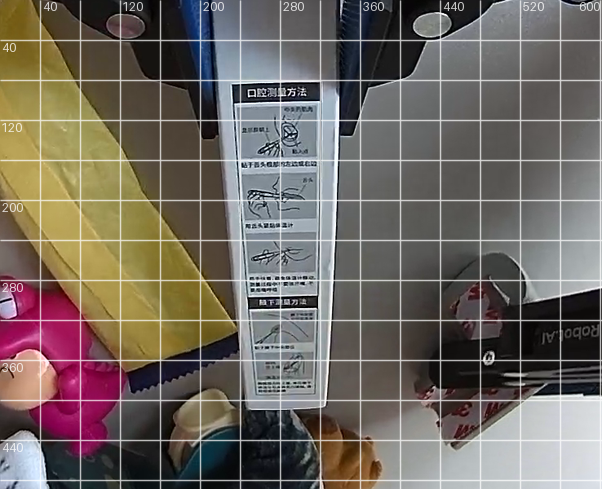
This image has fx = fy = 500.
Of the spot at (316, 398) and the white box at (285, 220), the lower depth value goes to the white box at (285, 220).
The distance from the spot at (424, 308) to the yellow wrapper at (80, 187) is 13.2 centimetres.
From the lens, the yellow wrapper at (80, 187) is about 12.9 centimetres away.
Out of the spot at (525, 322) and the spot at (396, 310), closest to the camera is the spot at (525, 322).
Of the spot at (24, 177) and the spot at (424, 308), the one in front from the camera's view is the spot at (24, 177).
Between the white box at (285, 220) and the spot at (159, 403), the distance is 11.3 centimetres.
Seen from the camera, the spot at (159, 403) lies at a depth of 18.9 centimetres.
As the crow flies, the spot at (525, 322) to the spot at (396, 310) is 7.1 centimetres.
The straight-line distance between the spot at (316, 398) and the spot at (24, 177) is 10.9 centimetres.
